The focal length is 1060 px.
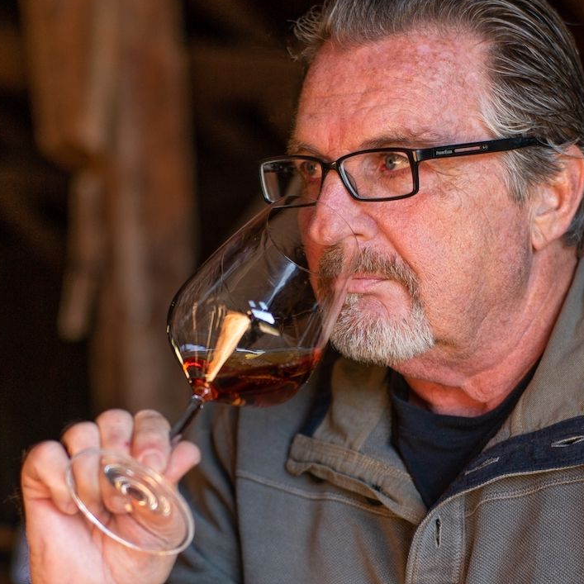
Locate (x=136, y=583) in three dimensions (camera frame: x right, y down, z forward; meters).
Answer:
(-0.19, 0.35, 1.27)

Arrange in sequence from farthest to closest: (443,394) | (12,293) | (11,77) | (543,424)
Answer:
(12,293), (11,77), (443,394), (543,424)

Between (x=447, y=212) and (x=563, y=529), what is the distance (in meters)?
0.46

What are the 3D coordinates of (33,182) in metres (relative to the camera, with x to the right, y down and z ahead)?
(-1.76, -0.74, 7.23)

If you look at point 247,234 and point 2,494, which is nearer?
point 247,234

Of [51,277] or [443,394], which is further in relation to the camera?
[51,277]

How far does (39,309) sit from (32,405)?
89 cm

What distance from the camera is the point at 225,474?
1757 mm

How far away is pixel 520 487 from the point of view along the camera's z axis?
1.36 m

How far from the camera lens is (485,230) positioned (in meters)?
1.52

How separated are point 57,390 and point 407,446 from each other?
7.76 m

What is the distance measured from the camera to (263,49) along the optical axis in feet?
18.1

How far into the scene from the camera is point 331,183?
59.1 inches

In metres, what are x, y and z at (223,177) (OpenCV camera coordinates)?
(-0.49, -0.81, 7.49)

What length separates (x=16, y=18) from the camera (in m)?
5.84

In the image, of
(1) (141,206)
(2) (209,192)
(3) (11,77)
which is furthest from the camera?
(2) (209,192)

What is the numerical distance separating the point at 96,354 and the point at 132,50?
39.3 inches

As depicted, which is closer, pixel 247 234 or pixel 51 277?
pixel 247 234

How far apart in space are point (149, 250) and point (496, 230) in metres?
1.97

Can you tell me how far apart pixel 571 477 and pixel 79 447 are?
62 cm

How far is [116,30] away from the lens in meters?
3.28

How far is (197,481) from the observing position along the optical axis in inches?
71.4

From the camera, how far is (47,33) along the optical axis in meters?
3.20
